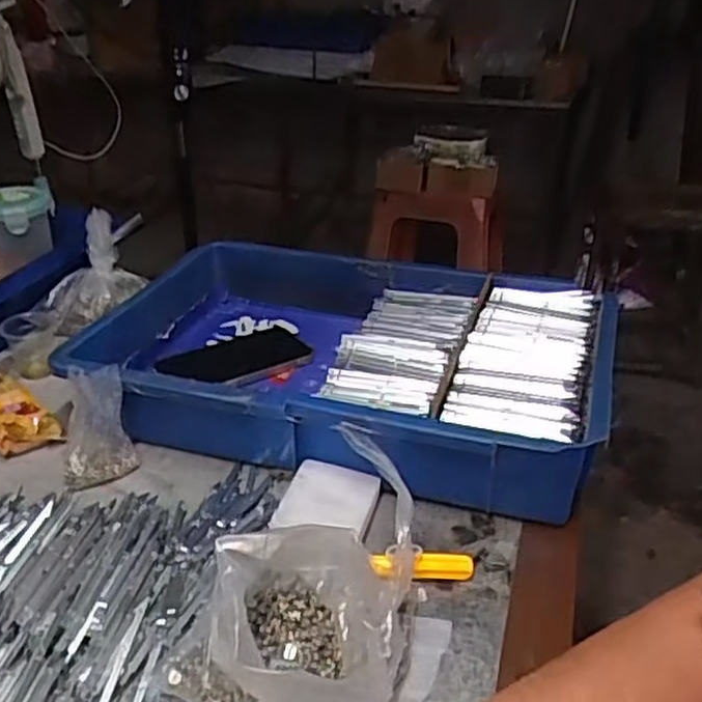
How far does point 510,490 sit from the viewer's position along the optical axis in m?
0.52

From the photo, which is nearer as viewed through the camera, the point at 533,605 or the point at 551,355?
the point at 533,605

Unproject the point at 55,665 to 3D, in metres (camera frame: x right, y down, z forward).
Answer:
(-0.162, 0.172, 0.404)

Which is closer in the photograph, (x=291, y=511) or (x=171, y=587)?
(x=171, y=587)

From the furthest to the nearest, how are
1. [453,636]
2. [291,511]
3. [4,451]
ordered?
[4,451], [291,511], [453,636]

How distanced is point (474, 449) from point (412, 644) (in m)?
0.13

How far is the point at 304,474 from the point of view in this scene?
544mm

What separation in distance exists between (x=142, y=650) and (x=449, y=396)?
0.27 meters

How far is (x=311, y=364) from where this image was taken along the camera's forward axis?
0.71 metres

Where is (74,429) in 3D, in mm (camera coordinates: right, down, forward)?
(-214, 61, 573)

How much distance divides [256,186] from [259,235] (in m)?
0.33

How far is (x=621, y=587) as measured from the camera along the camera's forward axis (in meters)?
1.24

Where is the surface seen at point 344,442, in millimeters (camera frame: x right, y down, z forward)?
(-4, 64, 527)

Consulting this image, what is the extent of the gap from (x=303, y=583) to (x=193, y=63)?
1544mm

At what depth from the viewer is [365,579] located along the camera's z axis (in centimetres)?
44.4

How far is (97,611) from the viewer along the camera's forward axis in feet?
1.42

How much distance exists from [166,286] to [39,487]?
0.771 ft

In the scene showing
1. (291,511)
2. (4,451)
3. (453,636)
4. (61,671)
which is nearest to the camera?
(61,671)

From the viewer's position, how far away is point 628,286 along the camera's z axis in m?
1.96

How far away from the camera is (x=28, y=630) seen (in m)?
0.41

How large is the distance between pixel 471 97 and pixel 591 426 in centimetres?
129.5

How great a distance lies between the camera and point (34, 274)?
0.76 metres

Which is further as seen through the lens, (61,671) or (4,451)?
(4,451)
